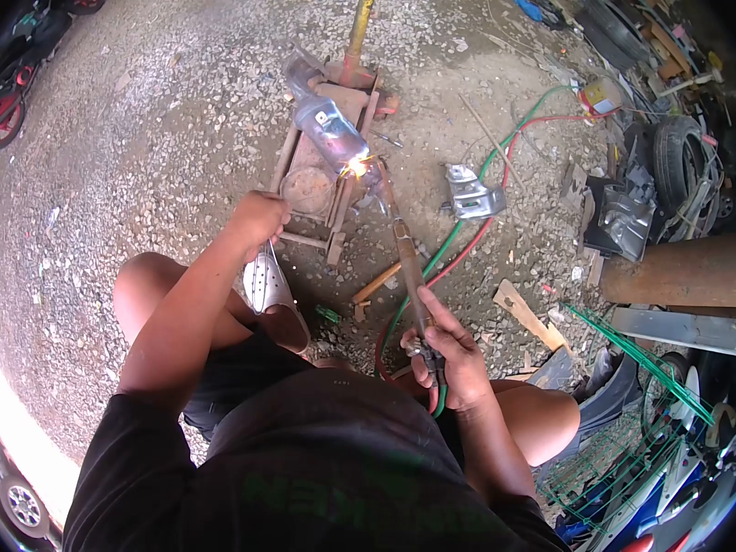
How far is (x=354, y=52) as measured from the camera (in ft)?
1.777

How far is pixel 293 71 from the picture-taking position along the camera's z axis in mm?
475

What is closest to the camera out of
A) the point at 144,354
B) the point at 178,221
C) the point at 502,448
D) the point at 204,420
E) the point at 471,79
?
the point at 144,354

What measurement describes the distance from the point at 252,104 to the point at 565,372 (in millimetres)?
1497

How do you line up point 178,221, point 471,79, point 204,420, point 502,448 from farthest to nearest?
point 471,79 → point 178,221 → point 204,420 → point 502,448

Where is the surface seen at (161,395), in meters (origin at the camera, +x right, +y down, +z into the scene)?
(-0.226, 0.130, 0.228)

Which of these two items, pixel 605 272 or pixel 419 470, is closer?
pixel 419 470

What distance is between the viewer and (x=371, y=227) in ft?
2.653

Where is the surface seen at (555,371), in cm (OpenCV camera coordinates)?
(70.3, 35.1, 84.5)

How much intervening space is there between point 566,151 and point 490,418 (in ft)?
3.808

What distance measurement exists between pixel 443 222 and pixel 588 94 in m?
1.174

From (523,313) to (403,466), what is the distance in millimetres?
784

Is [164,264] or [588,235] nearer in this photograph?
[164,264]

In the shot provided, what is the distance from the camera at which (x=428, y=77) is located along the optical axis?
0.843m

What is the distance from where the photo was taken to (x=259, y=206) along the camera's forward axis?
1.164 ft

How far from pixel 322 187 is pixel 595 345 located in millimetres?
1199

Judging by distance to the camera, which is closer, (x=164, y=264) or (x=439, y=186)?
(x=164, y=264)

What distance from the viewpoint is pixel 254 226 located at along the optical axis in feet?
1.132

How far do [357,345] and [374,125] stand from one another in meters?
0.682

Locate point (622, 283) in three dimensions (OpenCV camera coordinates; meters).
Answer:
(0.992, 0.026, 0.762)

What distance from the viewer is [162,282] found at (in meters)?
0.305

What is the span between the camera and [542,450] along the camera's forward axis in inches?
13.51

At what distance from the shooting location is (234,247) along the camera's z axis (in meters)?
0.327
